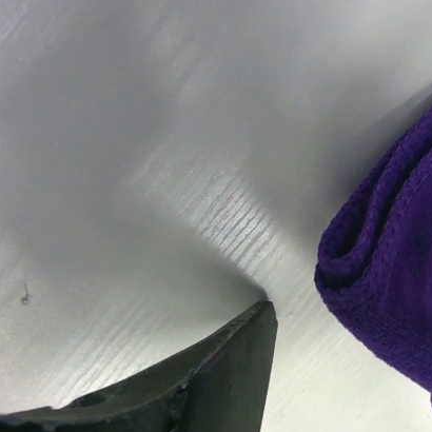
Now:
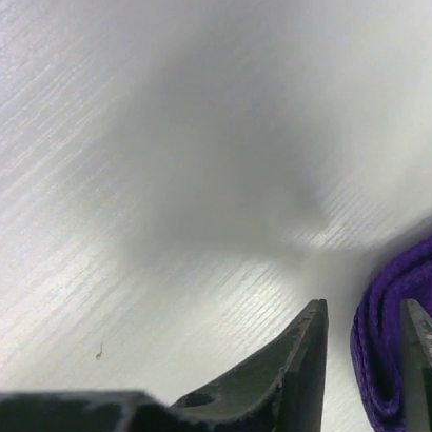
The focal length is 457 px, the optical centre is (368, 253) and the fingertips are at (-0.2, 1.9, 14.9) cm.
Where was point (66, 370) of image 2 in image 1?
out of view
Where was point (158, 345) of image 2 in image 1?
[108, 278]
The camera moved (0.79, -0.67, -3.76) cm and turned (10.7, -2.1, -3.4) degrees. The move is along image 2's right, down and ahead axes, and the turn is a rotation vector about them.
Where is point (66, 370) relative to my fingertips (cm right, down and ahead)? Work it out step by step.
Match in image 1: out of view, so can't triangulate
Depth ≈ 13.9 cm
Right of the camera = (x − centre x) × depth / focal length = (66 − 368) × 13.9 / 457 = -9.2 cm
Down from the camera = (y − centre y) × depth / focal length = (370 − 253) × 13.9 / 457 = 3.6 cm
Offset = (right, down, depth) − fingertips = (-9.2, 3.6, 13.9) − (-0.2, 1.9, 14.9) = (-9.0, 1.7, -1.0) cm
Would the fingertips close on that exact spot? no
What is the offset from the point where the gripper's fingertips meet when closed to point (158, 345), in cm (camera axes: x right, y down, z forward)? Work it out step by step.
Match in image 1: (108, 278)
Lens distortion: small
Corrected for the turn = (108, 278) rotated by (-10.7, 2.1, 3.4) degrees = (120, 349)
Parallax in x = 120 − 158 = -38 px
Pixels from centre = 120 − 368 = -248 px
Depth = (focal length × move right − pixels from centre × move ahead) / parallax = (457 × 0.79 − (-248) × (-3.76)) / (-38) = (361.03 − 932.48) / (-38) = -571.45 / (-38) = 15.0 cm
Right of the camera = (x − centre x) × depth / focal length = (158 − 368) × 15.0 / 457 = -6.9 cm
Down from the camera = (y − centre y) × depth / focal length = (345 − 253) × 15.0 / 457 = 3.0 cm
Offset = (right, down, depth) − fingertips = (-6.9, 3.0, 15.0) − (-0.2, 1.9, 14.9) = (-6.7, 1.1, 0.1) cm
Would the fingertips close on that exact spot? no
